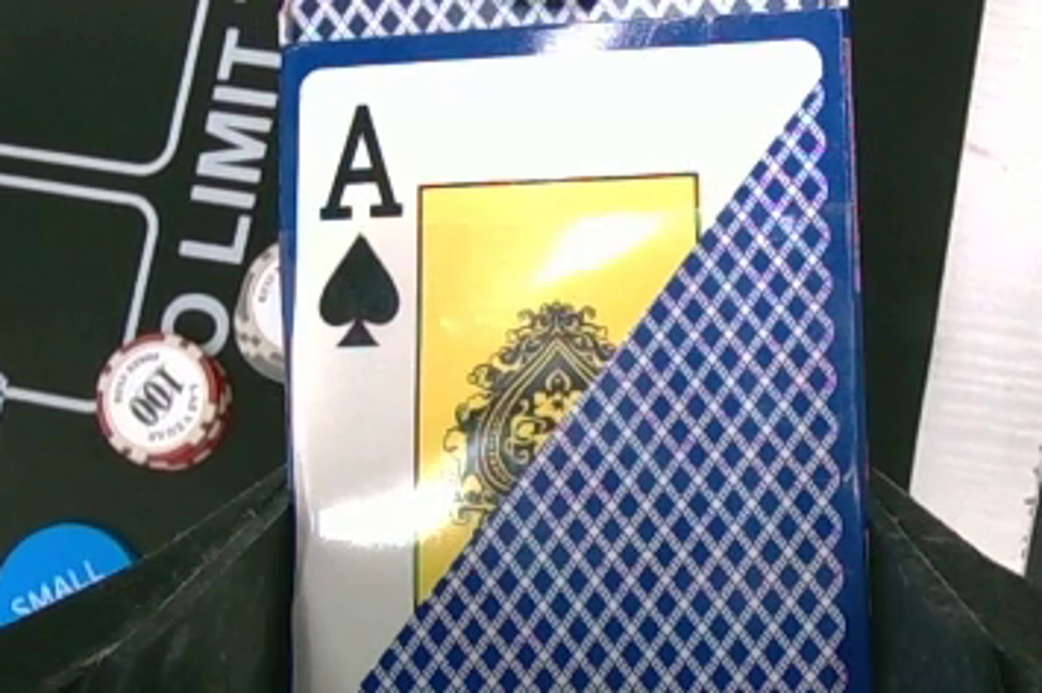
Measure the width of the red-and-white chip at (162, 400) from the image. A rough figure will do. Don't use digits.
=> Forty-two millimetres.
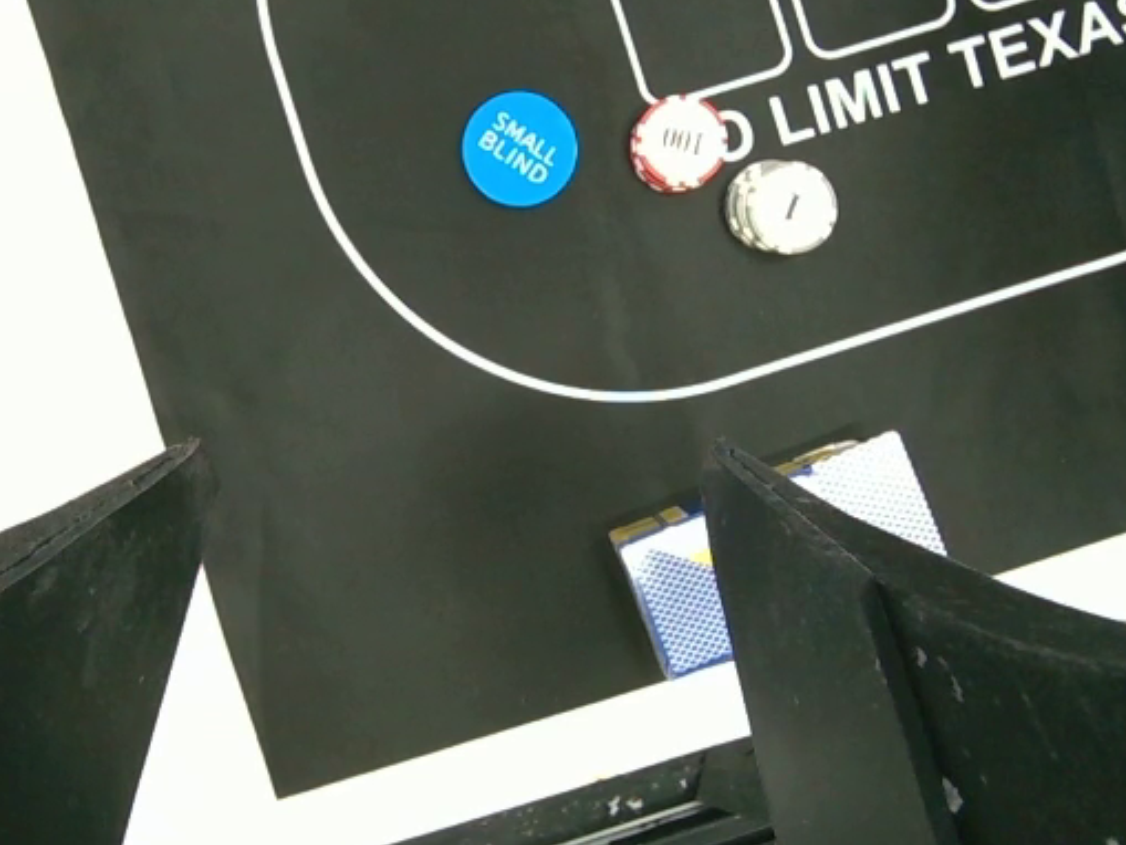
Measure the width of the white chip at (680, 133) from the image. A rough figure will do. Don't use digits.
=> Forty-two millimetres.
